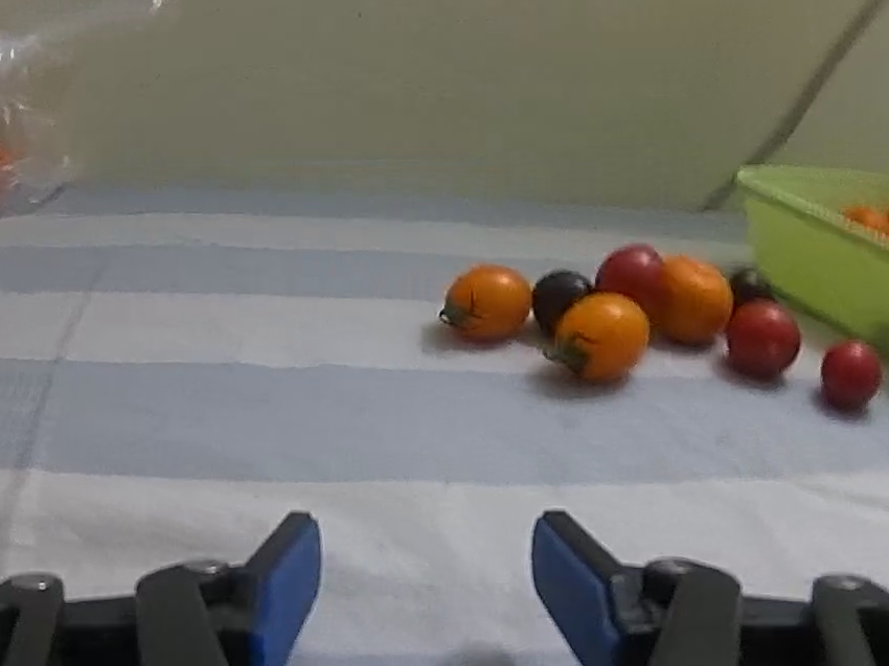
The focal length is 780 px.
If the red fruit located at (765, 341) and the orange fruit located at (485, 307) traded places in a tray, with the red fruit located at (765, 341) moving to where the orange fruit located at (485, 307) is, which way in the image would the red fruit located at (765, 341) move, right or left?
A: left
B: right
Answer: A: left
Suppose a pointer is wrongly resting on the orange fruit located at (485, 307) instead of the red fruit located at (765, 341). To fix it, should it slide left or right in the picture?
A: left
B: right
Answer: B: right
